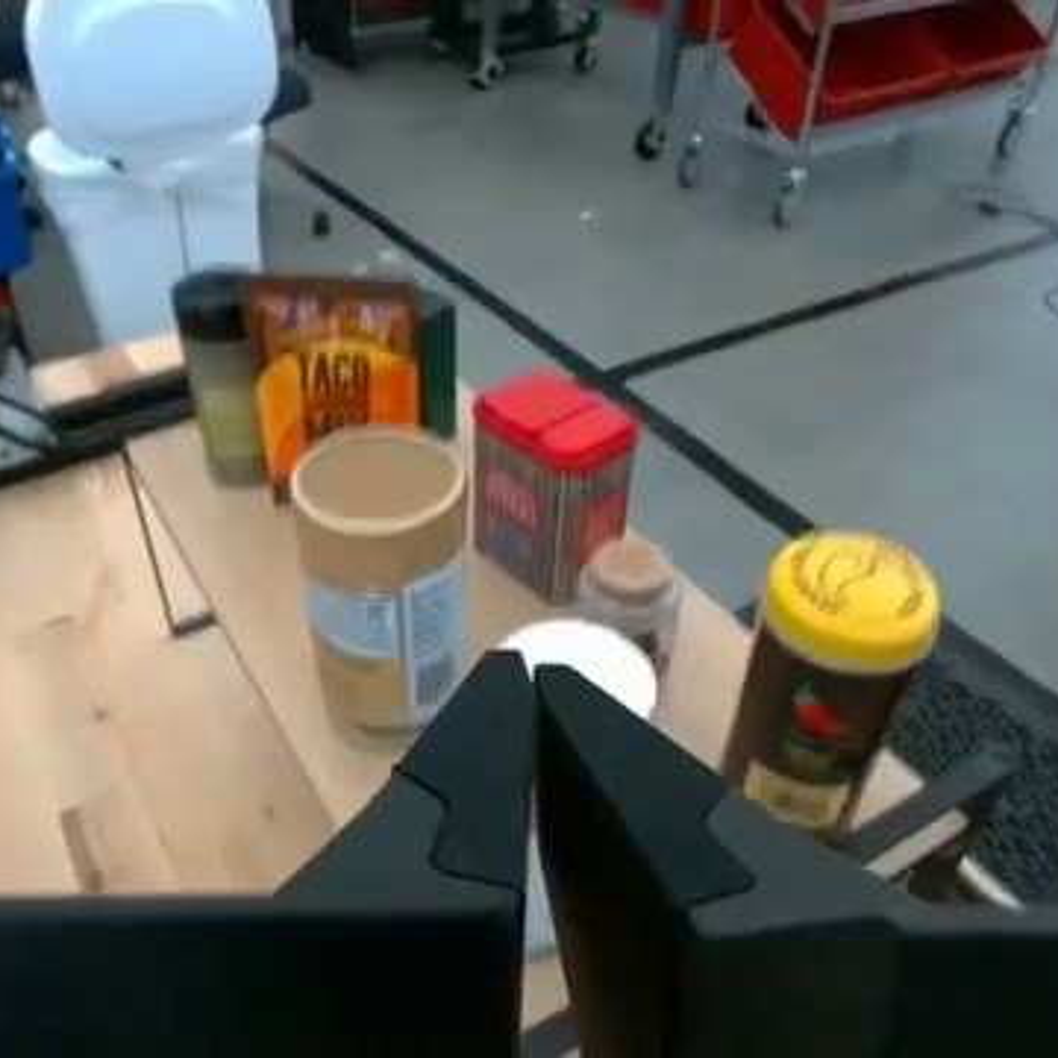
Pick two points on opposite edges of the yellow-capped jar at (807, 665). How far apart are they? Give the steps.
Physical span ≈ 4.3 cm
Edge pixels: (754, 639), (891, 707)
Span in the image = √((891 - 754)² + (707 - 639)²) = 153 px
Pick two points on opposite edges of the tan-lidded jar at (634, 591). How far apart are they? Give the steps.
Physical span ≈ 3.9 cm
Edge pixels: (590, 558), (674, 622)
Span in the image = √((674 - 590)² + (622 - 558)²) = 106 px
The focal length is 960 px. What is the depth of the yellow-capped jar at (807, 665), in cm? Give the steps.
Depth = focal length × physical span / span in the image = 960 × 4.3 / 153 = 27.0 cm
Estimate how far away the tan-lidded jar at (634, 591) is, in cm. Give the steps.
Depth = focal length × physical span / span in the image = 960 × 3.9 / 106 = 35.3 cm
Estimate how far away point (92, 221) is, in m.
1.870
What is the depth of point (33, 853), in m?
0.504
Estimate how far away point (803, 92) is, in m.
2.852
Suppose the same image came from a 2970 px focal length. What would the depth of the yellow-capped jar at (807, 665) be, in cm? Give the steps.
Depth = focal length × physical span / span in the image = 2970 × 4.3 / 153 = 83.5 cm
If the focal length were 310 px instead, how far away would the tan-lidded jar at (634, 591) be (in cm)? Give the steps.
Depth = focal length × physical span / span in the image = 310 × 3.9 / 106 = 11.4 cm
